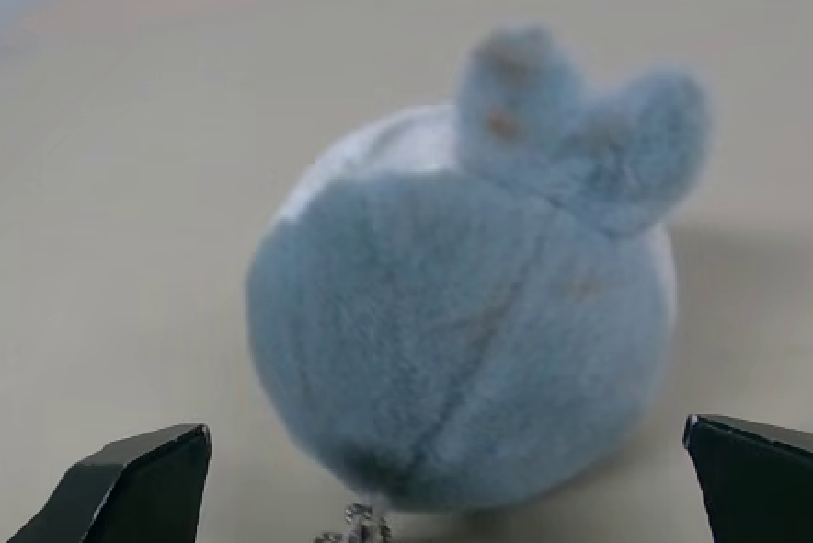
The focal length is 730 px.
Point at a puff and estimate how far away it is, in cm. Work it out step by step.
Location: (468, 304)
Edges: (399, 504), (542, 34)
Apparent size = √((542 - 399)² + (504 - 34)²) = 491 px
True size ≈ 7.5 cm
Depth = focal length × true size / apparent size = 730 × 7.5 / 491 = 11.2 cm
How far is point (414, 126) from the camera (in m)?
0.112
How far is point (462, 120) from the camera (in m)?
0.103
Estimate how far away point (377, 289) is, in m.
0.107
